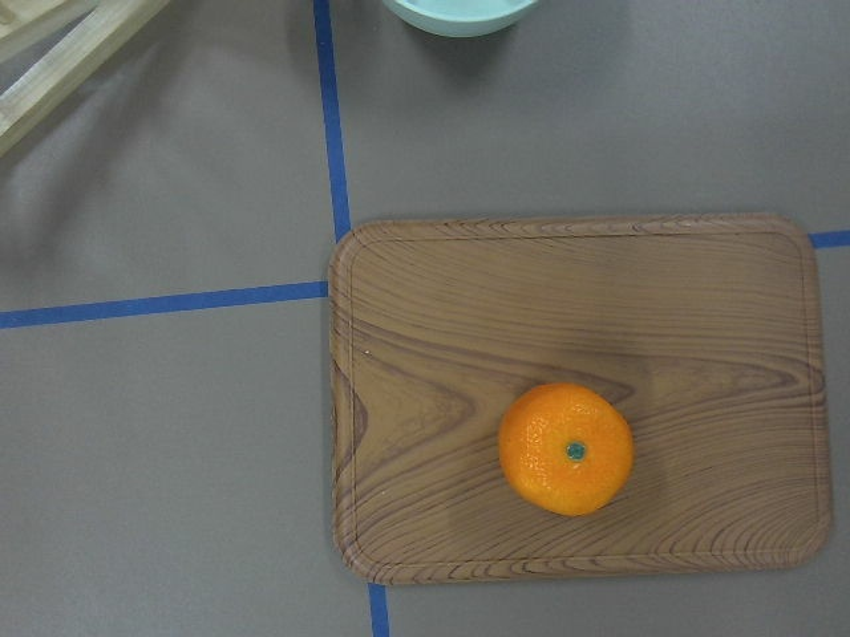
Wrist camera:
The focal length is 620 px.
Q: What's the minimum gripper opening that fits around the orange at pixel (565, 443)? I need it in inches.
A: Approximately 2.8 inches
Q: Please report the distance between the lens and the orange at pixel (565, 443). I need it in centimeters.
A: Approximately 32.7 centimeters
